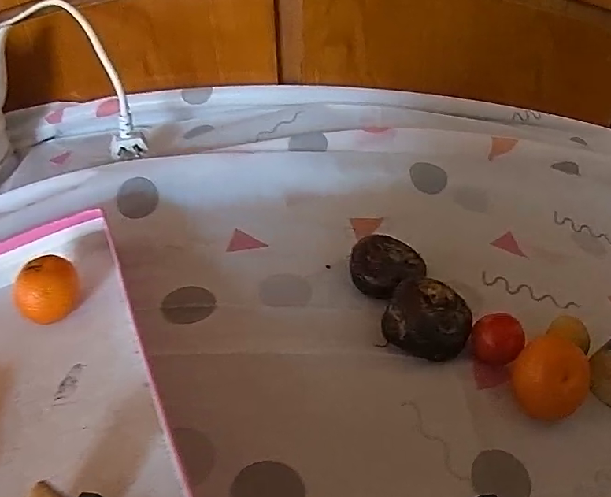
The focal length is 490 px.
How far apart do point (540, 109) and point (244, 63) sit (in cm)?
32.6

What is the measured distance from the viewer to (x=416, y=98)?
19.00 inches

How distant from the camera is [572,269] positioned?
315 millimetres

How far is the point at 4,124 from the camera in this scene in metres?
0.42

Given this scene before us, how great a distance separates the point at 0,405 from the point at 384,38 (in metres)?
0.46

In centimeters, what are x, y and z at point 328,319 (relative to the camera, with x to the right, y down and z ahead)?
(1.3, 3.9, 26.3)

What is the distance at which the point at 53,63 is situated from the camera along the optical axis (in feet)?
1.51

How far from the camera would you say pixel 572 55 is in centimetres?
45.3

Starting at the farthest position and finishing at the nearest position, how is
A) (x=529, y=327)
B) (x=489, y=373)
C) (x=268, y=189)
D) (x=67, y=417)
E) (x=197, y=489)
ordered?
1. (x=268, y=189)
2. (x=529, y=327)
3. (x=489, y=373)
4. (x=67, y=417)
5. (x=197, y=489)

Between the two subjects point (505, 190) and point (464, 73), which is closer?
point (505, 190)

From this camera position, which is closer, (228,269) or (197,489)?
(197,489)

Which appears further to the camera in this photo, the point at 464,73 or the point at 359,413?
the point at 464,73

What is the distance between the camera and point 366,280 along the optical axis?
10.72 inches

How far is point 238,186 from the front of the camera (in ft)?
1.18

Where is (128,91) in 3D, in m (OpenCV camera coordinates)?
(-0.189, -0.181, 0.493)

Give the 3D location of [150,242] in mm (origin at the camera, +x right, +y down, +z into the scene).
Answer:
(-103, -7, 315)

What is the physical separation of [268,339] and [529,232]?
22.5cm

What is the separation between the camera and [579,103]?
1.594 ft

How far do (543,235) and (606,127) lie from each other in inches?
10.76

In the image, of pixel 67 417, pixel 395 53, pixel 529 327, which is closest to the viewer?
pixel 67 417

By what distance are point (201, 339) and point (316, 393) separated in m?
0.07

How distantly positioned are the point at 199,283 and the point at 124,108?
0.20 metres

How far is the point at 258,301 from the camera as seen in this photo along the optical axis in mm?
272
